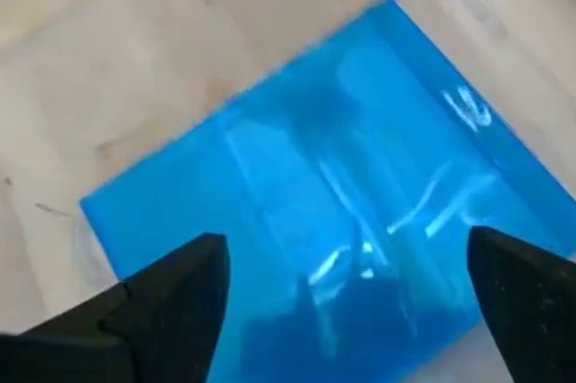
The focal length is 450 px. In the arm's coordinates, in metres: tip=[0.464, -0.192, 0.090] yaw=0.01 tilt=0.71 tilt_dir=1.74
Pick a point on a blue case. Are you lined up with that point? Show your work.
Blue case: pixel (334, 227)
Spot straight below the gripper: (362, 276)
Offset right in the image ≈ -0.011 m
Offset up in the image ≈ 0.021 m
Image right, in the arm's axes = (cos(yaw), sin(yaw)) = (cos(0.01), sin(0.01)) = (1.000, 0.010)
Image up, in the arm's axes = (-sin(yaw), cos(yaw)) = (-0.010, 1.000)
Move = offset right × image right + offset up × image up = -0.011 × (1.000, 0.010) + 0.021 × (-0.010, 1.000) = (-0.011, 0.021) m
Goal = tip + move = (0.464, -0.192) + (-0.011, 0.021) = (0.453, -0.171) m
Distance to move = √((-0.011)² + 0.021²) = 0.024 m
Lined up (within 0.02 m)? 0.024 ≥ 0.02, so no
